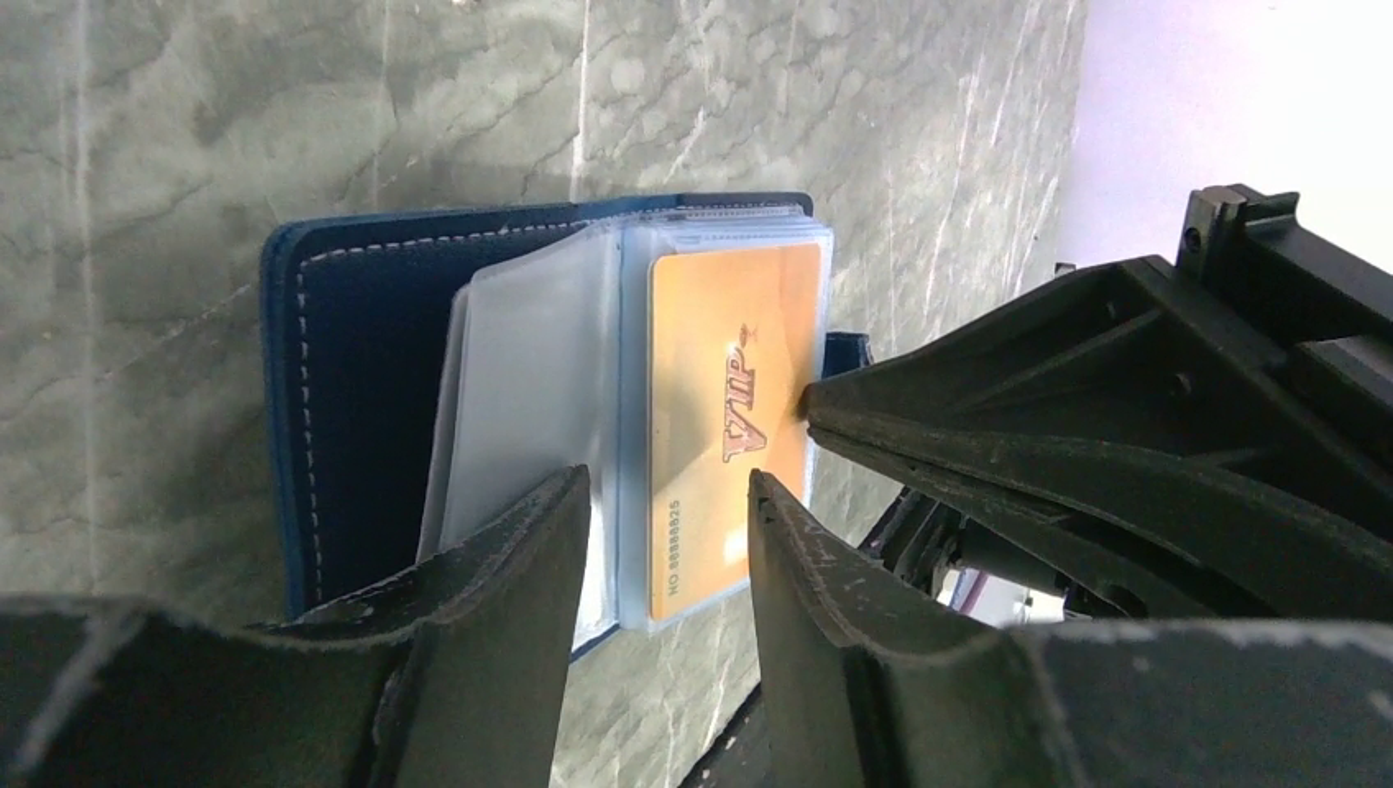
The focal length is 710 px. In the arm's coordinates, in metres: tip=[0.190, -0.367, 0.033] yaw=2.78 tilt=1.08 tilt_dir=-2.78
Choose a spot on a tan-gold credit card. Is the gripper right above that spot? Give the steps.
Tan-gold credit card: at (723, 394)
Going straight down, the gripper lands at: (643, 475)
Gap right in the picture ≈ 0.021 m
Gap up in the picture ≈ 0.014 m
Picture right, in the arm's axes = (cos(yaw), sin(yaw)) = (cos(2.78), sin(2.78)) = (-0.935, 0.354)
Picture up, in the arm's axes = (-sin(yaw), cos(yaw)) = (-0.354, -0.935)
Move = gap right × picture right + gap up × picture up = 0.021 × (-0.935, 0.354) + 0.014 × (-0.354, -0.935) = (-0.025, -0.006) m
Target = tip + move = (0.190, -0.367) + (-0.025, -0.006) = (0.165, -0.373) m
Distance to move = √((-0.025)² + (-0.006)²) = 0.026 m
Lined up (within 0.02 m)? 0.026 ≥ 0.02, so no
